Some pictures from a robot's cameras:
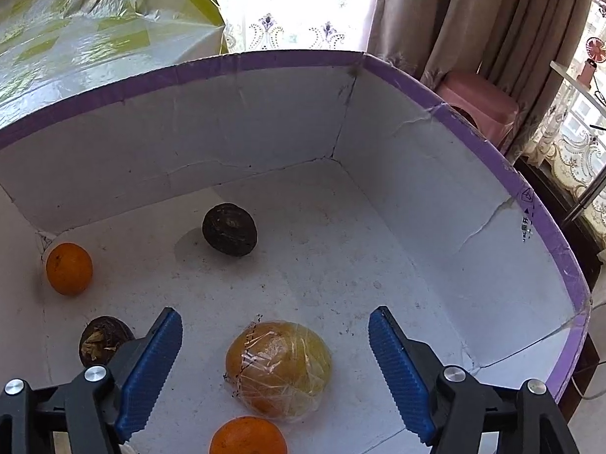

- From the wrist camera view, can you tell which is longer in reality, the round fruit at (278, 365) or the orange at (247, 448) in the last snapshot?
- The round fruit.
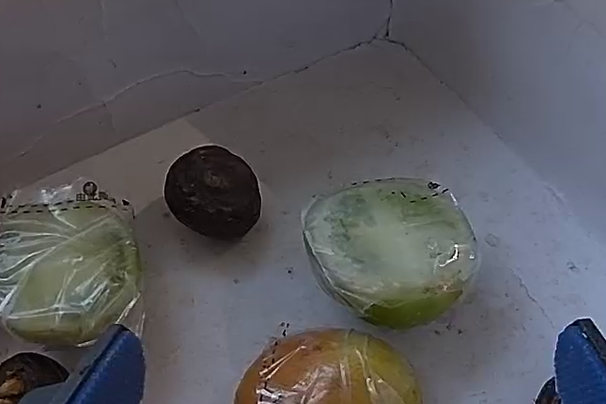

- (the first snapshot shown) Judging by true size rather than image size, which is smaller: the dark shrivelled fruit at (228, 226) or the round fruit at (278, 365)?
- The dark shrivelled fruit.
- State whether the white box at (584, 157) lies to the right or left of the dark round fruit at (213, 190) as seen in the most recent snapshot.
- Right.
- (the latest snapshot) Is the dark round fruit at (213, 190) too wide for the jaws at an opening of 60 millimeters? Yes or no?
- No.
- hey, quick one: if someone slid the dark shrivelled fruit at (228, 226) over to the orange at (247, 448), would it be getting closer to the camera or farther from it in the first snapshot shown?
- Closer.
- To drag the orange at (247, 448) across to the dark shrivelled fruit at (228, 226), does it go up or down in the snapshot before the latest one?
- Up.
